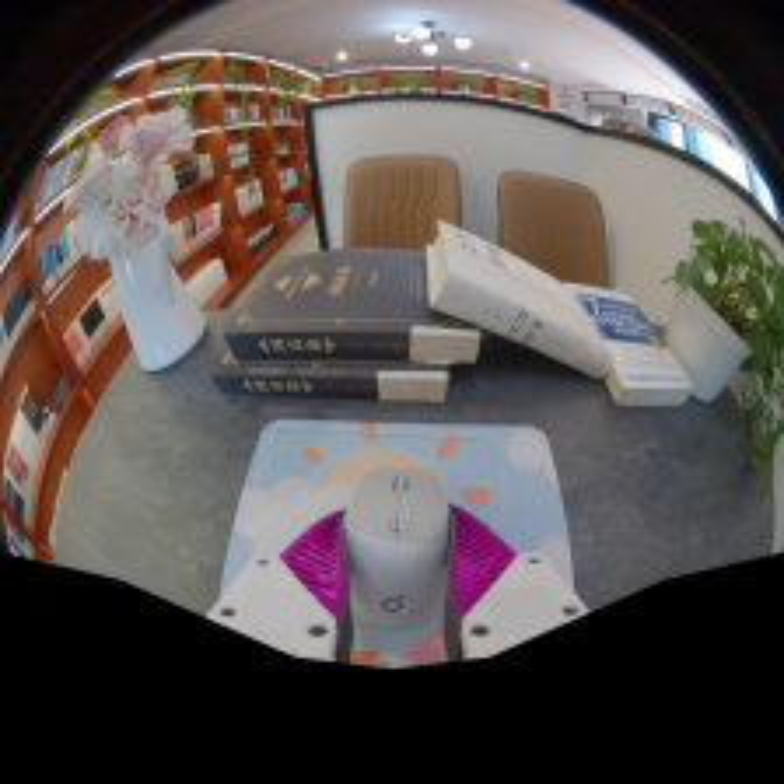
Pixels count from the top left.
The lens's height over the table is 216 mm.
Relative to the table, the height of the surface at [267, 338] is 57 mm.
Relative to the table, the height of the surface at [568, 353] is 38 mm.
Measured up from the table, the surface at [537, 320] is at 72 mm.
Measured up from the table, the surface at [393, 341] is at 53 mm.
